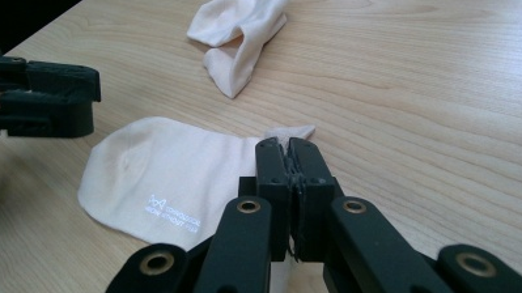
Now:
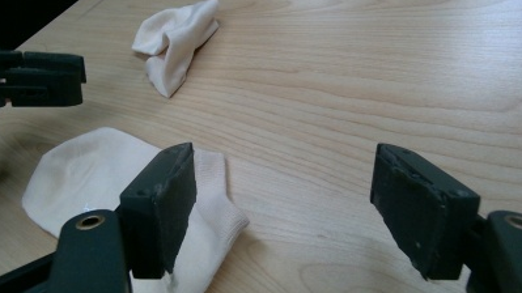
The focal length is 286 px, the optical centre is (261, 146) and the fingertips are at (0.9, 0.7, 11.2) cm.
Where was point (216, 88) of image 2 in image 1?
[288, 94]
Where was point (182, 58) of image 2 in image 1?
[251, 55]
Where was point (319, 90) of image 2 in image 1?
[418, 115]
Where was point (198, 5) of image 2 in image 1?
out of view
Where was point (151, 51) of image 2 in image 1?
[210, 42]
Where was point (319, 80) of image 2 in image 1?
[416, 103]
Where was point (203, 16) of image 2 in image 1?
[276, 9]
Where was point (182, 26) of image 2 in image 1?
[254, 19]
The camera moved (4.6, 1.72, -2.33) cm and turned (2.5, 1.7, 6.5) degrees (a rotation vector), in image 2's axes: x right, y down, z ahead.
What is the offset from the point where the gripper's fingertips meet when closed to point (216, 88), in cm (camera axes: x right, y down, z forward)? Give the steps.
Same point in image 1: (288, 94)
Lens distortion: small
Corrected for the turn = (288, 94) rotated by (-2.5, -1.7, -6.5) degrees = (274, 105)
Shift in x = 274 − 216 = 58 px
Pixels from centre = 274 − 261 = 13 px
Depth = (focal length × move right − pixels from centre × move ahead) / shift = (286 × 4.6 − 13 × (-2.33)) / 58 = (1315.6 − (-30.29)) / 58 = 1345.89 / 58 = 23.2 cm
Right of the camera = (x − centre x) × depth / focal length = (216 − 261) × 23.2 / 286 = -3.7 cm
Down from the camera = (y − centre y) × depth / focal length = (88 − 146) × 23.2 / 286 = -4.7 cm
From the fingertips = (right, down, depth) − fingertips = (-3.7, -4.7, 23.2) − (0.9, 0.7, 11.2) = (-4.6, -5.4, 12.0) cm
Between the fingers? no
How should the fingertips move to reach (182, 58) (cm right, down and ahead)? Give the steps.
Same point in image 1: (251, 55)
Lens distortion: small
Corrected for the turn = (251, 55) rotated by (-2.5, -1.7, -6.5) degrees = (233, 71)
Shift in x = 233 − 182 = 51 px
Pixels from centre = 233 − 261 = -28 px
Depth = (focal length × move right − pixels from centre × move ahead) / shift = (286 × 4.6 − (-28) × (-2.33)) / 51 = (1315.6 − 65.24) / 51 = 1250.36 / 51 = 24.5 cm
Right of the camera = (x − centre x) × depth / focal length = (182 − 261) × 24.5 / 286 = -6.8 cm
Down from the camera = (y − centre y) × depth / focal length = (58 − 146) × 24.5 / 286 = -7.5 cm
From the fingertips = (right, down, depth) − fingertips = (-6.8, -7.5, 24.5) − (0.9, 0.7, 11.2) = (-7.7, -8.2, 13.3) cm
Between the fingers? no
